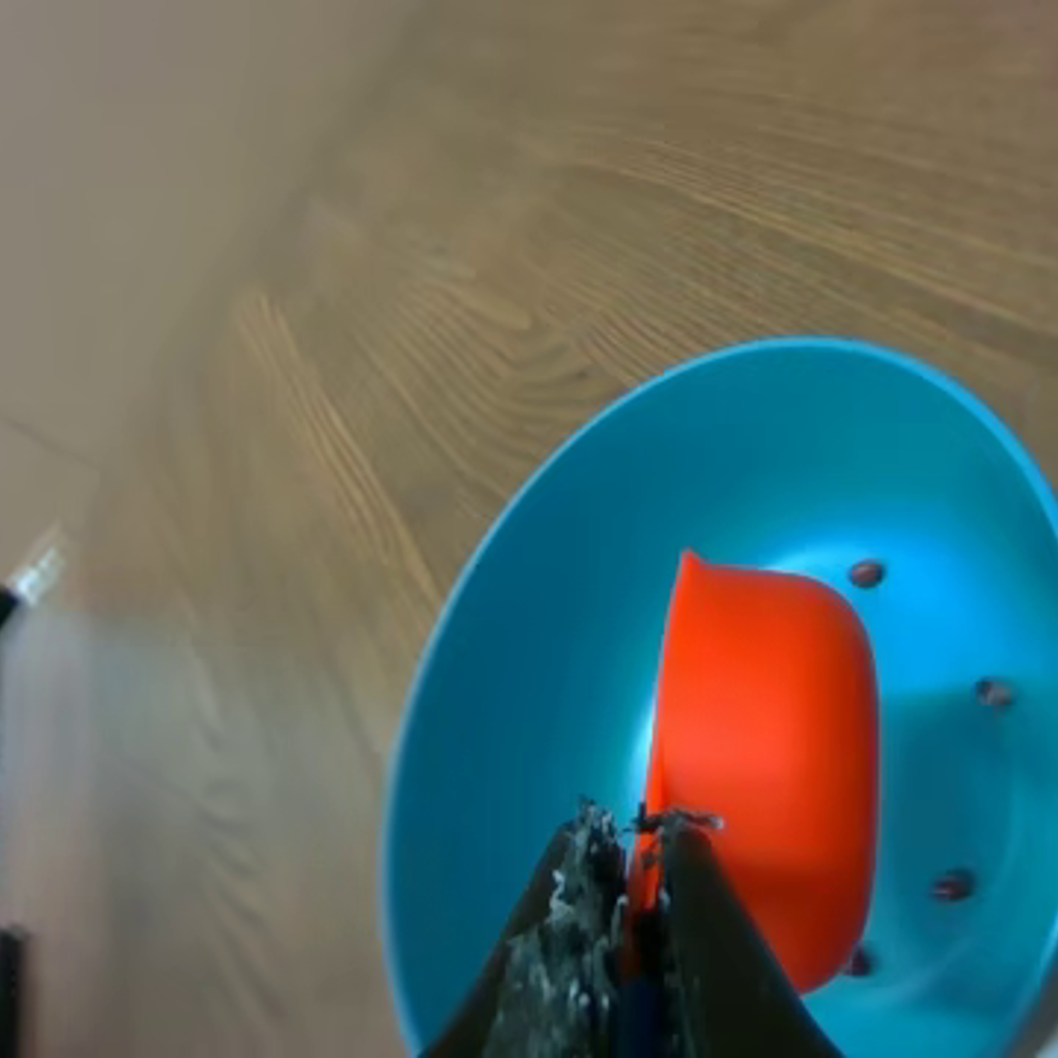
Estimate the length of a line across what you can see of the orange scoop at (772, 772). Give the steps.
Actual size ≈ 3.0 cm
Edge pixels: (651, 764), (877, 780)
Apparent size = √((877 − 651)² + (780 − 764)²) = 227 px
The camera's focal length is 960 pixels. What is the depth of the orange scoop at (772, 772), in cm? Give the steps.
Distance from the camera = focal length × actual size ÷ apparent size = 960 × 3.0 ÷ 227 = 12.7 cm
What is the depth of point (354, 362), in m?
0.618
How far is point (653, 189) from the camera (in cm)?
46.8
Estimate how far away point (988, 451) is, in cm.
16.7
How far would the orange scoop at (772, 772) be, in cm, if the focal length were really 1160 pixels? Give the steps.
Distance from the camera = focal length × actual size ÷ apparent size = 1160 × 3.0 ÷ 227 = 15.3 cm
